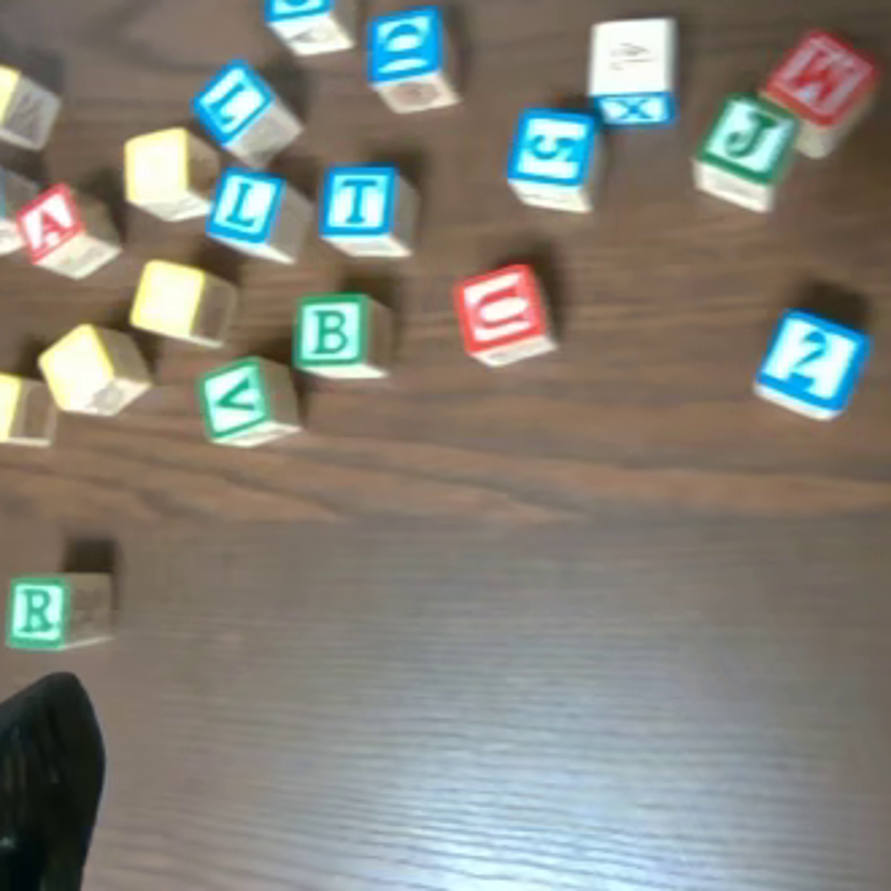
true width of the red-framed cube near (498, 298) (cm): 3.5
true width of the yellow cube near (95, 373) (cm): 4.1
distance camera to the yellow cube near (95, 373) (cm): 38.7
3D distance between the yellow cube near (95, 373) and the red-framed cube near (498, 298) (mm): 186
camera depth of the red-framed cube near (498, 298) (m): 0.343
